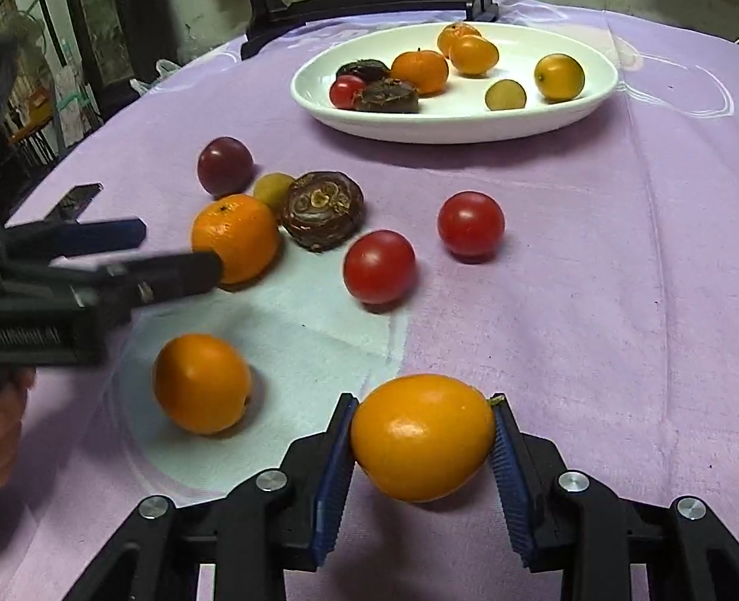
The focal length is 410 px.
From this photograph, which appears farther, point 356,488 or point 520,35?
point 520,35

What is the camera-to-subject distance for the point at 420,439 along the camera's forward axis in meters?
0.091

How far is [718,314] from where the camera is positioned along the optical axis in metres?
0.127

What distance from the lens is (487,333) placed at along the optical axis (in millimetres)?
152

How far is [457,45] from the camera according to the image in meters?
0.283

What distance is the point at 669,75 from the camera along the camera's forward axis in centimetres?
26.4

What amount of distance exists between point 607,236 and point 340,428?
0.154 meters

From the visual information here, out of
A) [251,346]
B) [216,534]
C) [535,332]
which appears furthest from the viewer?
[251,346]

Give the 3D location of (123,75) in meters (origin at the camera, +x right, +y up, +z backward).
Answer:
(-1.087, 0.937, -1.300)

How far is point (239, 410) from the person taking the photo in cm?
14.1

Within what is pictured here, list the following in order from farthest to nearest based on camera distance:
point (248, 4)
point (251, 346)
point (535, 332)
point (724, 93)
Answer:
point (248, 4)
point (724, 93)
point (251, 346)
point (535, 332)

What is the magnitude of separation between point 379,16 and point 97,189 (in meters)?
0.446

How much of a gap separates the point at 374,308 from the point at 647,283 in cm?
12.2

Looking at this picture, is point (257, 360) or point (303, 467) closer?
point (303, 467)

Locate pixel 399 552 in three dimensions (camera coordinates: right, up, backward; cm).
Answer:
(0.7, -7.8, -10.8)

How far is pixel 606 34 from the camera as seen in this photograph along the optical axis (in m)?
0.328

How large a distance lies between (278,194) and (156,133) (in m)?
0.280

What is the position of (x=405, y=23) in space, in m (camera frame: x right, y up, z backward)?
(0.036, 0.374, -0.455)

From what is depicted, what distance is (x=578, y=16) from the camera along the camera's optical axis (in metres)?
0.389

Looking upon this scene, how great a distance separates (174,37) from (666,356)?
1.868 m

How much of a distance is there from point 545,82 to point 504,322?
7.63 inches

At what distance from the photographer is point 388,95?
0.247 meters

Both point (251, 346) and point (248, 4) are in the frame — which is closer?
point (251, 346)
